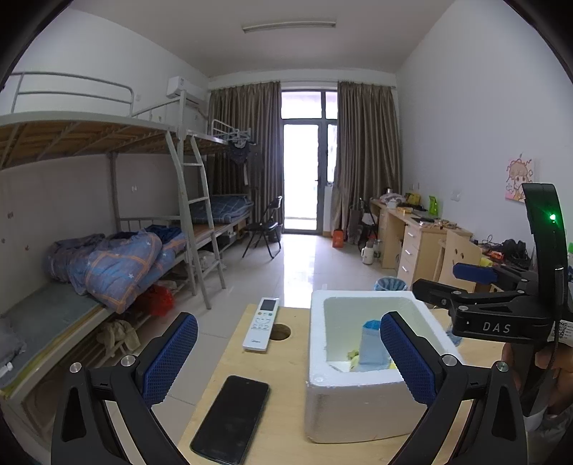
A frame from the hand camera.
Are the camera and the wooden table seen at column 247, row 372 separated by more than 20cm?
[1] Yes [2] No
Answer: [1]
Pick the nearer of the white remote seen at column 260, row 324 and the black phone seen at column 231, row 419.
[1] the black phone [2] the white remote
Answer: [1]
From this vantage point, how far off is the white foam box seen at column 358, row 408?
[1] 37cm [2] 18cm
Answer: [2]
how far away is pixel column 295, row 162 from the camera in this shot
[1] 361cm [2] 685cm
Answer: [1]
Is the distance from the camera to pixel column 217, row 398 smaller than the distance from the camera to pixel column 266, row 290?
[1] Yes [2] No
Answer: [1]
